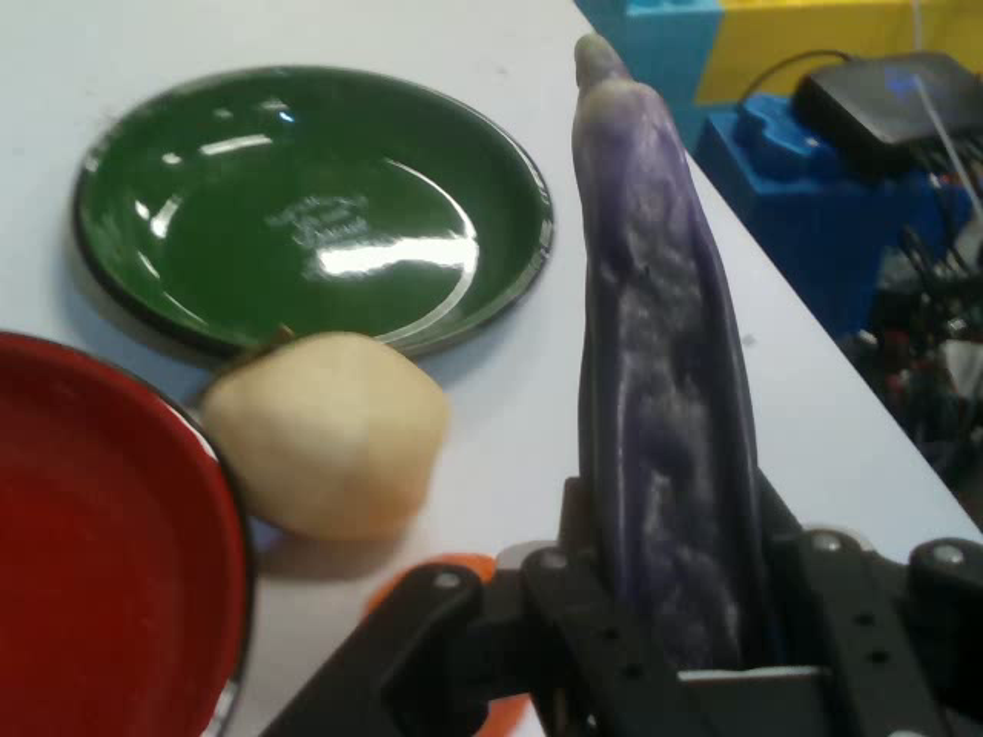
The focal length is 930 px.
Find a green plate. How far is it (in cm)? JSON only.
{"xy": [309, 208], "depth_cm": 48.2}
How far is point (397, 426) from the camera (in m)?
0.327
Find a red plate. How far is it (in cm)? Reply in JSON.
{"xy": [108, 570], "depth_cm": 33.1}
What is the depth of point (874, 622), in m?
0.112
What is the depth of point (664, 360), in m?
0.169
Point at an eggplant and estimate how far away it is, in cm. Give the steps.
Position in the image: (664, 386)
Endpoints: (584, 354), (740, 348)
Span in the image = sqrt((740 - 584)^2 + (354 - 348)^2) = 156 px
Actual span ≈ 2.8 cm
Distance = focal length * actual span / span in the image = 930 * 2.8 / 156 = 16.7 cm
